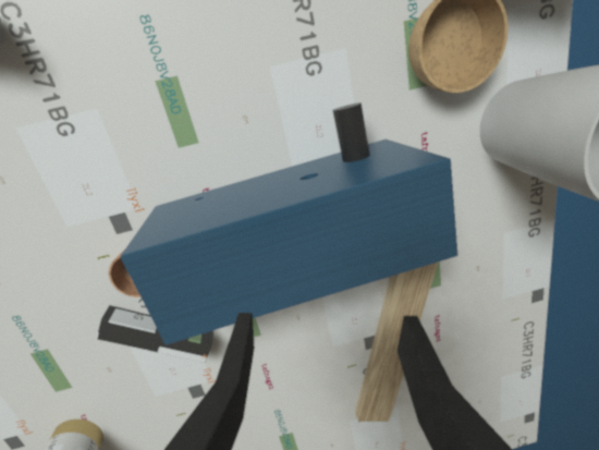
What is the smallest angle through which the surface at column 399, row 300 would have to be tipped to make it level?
0°

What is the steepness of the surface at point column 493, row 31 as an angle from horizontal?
83°

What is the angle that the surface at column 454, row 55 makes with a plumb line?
90°

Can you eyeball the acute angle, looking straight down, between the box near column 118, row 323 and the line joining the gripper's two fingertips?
22°

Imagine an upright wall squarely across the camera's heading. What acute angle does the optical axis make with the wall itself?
20°

